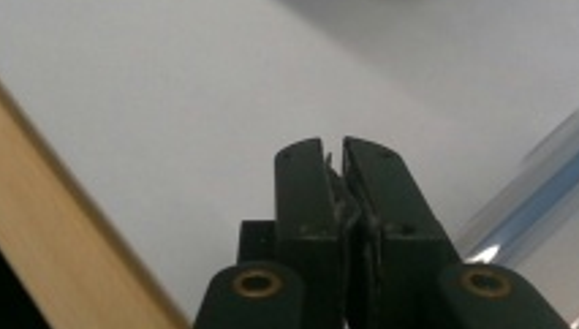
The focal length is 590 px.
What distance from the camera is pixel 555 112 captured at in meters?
0.173

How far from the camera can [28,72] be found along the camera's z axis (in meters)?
0.203

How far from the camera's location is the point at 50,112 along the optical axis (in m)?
0.195

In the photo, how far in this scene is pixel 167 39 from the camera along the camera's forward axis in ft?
0.664

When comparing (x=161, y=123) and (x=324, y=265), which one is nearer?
(x=324, y=265)

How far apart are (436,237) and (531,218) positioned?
9.5cm

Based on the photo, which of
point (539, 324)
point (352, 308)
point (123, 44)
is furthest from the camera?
point (123, 44)

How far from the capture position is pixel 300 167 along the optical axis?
9.8 centimetres

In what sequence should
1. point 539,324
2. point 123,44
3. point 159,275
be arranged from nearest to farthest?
point 539,324 → point 159,275 → point 123,44

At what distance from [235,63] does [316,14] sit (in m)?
0.032

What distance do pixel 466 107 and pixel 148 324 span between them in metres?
0.111

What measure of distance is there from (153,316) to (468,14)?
0.135m

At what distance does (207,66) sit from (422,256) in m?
0.134

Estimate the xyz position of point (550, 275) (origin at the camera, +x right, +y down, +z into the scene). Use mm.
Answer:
(67, 29, 154)

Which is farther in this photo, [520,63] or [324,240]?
[520,63]

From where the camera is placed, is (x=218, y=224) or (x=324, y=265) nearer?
(x=324, y=265)

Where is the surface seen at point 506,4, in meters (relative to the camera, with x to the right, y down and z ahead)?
(0.070, -0.052, 0.191)

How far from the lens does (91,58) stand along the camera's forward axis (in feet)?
0.666

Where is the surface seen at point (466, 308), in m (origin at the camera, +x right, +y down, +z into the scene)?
(0.019, 0.016, 0.065)

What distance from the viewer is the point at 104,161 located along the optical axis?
18.5 centimetres

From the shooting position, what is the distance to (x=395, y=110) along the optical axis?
0.180m

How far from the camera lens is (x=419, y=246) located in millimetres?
77

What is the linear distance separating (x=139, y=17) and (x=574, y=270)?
0.159 metres
